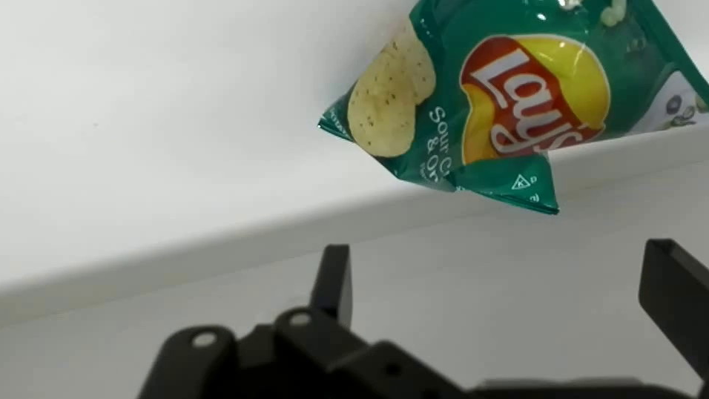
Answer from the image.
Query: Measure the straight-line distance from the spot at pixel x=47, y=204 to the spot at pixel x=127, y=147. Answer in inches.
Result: 3.2 inches
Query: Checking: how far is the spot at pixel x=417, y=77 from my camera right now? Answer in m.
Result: 0.199 metres
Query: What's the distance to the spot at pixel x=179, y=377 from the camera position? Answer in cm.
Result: 9.9 centimetres
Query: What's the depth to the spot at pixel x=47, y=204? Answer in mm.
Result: 329 millimetres
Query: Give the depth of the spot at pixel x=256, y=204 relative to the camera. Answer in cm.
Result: 36.5 centimetres
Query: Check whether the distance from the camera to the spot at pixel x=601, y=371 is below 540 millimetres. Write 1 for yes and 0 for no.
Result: 1
